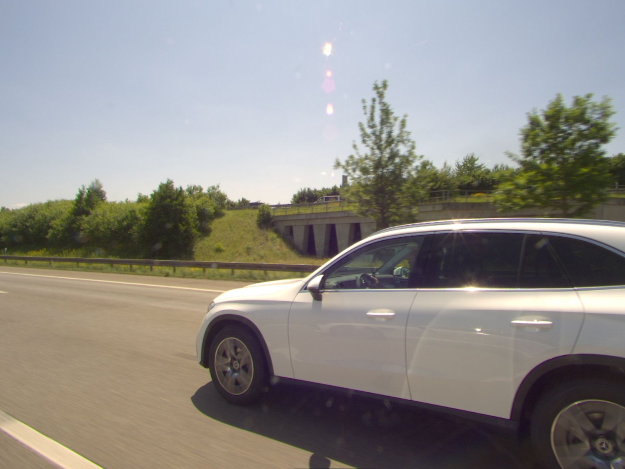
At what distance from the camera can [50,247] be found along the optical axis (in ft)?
169

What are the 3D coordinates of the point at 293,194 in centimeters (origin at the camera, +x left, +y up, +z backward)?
(322, 666, -6755)

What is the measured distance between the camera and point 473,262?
3.84 m

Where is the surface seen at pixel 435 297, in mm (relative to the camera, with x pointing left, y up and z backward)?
(-888, -432, -2701)

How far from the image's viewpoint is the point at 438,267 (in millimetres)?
2697

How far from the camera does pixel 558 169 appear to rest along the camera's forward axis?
17934mm

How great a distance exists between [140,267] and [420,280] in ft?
71.9

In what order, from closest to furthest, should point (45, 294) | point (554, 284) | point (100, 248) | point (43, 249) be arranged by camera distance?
point (554, 284) < point (45, 294) < point (100, 248) < point (43, 249)

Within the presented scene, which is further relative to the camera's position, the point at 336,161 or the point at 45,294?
the point at 336,161

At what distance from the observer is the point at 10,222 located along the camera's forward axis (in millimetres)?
57747

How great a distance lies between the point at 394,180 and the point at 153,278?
496 inches

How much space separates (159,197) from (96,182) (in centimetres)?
3179

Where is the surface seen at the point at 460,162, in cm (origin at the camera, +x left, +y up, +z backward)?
(-2278, 1070, -5782)

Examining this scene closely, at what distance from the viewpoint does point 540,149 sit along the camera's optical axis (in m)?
16.2

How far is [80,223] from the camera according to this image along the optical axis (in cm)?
4455

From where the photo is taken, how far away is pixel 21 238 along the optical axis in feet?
181

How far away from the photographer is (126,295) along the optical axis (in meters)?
12.2

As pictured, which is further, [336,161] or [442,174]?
[442,174]

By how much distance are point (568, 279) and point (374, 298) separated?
5.15 feet

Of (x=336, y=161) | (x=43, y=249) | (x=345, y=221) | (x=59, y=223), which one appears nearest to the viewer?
(x=336, y=161)

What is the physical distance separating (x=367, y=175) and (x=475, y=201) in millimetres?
19422

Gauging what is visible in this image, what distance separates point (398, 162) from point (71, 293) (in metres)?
16.4

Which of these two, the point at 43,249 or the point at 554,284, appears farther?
the point at 43,249
